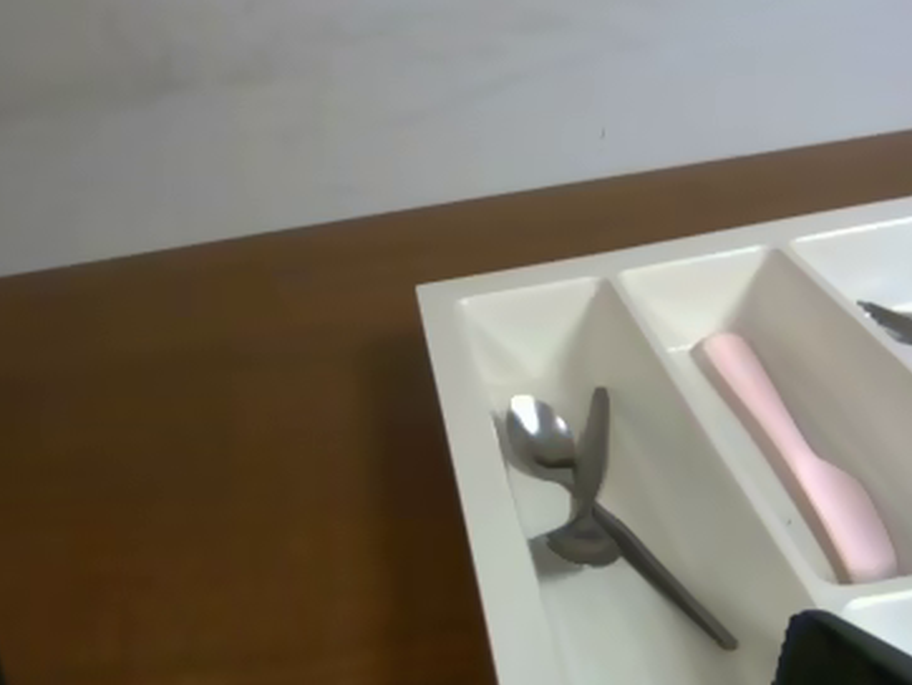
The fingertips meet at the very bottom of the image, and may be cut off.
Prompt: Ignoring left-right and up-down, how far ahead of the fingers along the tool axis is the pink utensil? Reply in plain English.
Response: 6.4 inches.

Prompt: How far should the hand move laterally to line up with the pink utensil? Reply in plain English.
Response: It comes to 6.5 inches to the right.

